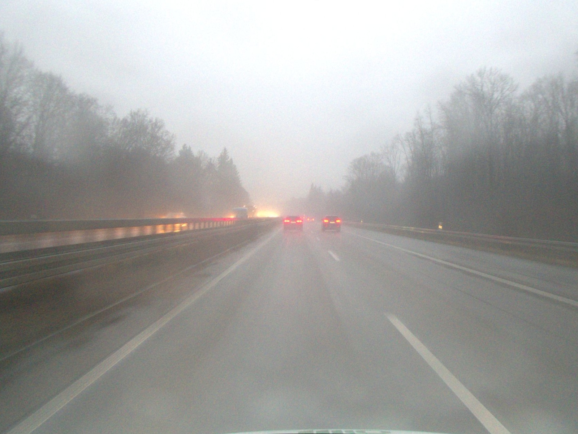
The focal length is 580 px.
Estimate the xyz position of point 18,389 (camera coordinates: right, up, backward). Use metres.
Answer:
(-2.40, -1.47, -5.32)

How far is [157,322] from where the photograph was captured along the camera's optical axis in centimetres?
832

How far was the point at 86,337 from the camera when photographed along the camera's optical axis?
7.39 m

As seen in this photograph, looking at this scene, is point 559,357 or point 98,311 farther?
point 98,311

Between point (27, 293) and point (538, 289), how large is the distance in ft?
33.7

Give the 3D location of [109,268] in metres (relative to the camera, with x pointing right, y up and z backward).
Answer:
(-4.03, -1.11, -13.28)

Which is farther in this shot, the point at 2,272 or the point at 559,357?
the point at 2,272

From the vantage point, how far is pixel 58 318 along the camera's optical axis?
24.6 ft

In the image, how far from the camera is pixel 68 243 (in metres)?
10.7

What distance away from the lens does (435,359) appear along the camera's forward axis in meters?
6.34

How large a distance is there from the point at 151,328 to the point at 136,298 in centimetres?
239

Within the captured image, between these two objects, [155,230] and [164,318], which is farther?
[155,230]

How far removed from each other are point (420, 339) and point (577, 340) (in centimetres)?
205

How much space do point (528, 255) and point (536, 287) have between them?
1180cm

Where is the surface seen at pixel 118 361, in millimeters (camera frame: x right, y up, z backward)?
(-1804, -1464, -6284)

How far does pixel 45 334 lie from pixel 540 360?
5.53m

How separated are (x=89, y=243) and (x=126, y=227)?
2.56 metres

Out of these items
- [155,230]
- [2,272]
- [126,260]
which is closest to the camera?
[2,272]

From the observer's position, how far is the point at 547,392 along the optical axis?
517cm

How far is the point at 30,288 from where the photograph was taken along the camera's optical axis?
9118mm

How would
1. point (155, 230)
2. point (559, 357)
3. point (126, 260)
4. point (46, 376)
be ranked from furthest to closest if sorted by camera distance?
point (155, 230), point (126, 260), point (559, 357), point (46, 376)

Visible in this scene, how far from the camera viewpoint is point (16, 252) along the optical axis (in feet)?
30.1

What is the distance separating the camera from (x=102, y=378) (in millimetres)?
5469
